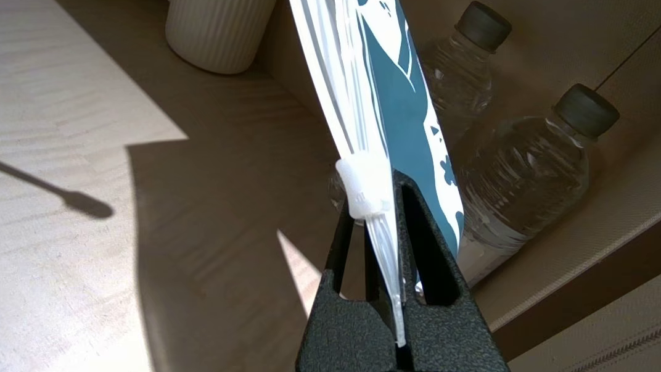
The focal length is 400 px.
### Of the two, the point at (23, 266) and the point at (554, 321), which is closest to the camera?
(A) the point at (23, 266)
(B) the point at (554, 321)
B

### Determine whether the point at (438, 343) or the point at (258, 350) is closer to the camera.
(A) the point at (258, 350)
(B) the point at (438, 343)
B

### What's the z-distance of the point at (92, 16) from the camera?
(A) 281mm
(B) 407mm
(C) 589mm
B

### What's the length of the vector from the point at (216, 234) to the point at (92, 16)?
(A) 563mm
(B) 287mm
B

